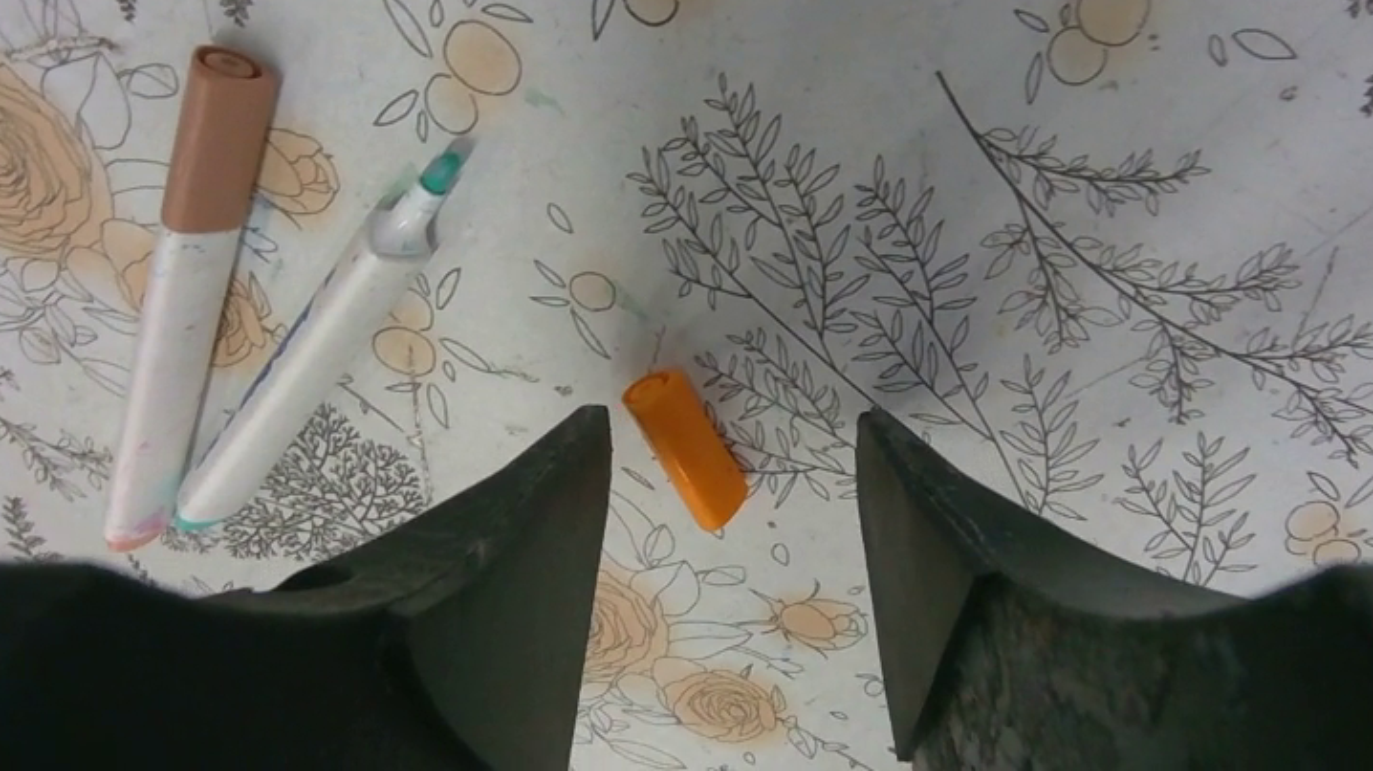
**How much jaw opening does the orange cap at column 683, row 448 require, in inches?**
0.5

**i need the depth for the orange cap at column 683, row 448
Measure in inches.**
6.1

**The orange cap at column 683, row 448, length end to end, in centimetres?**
3.3

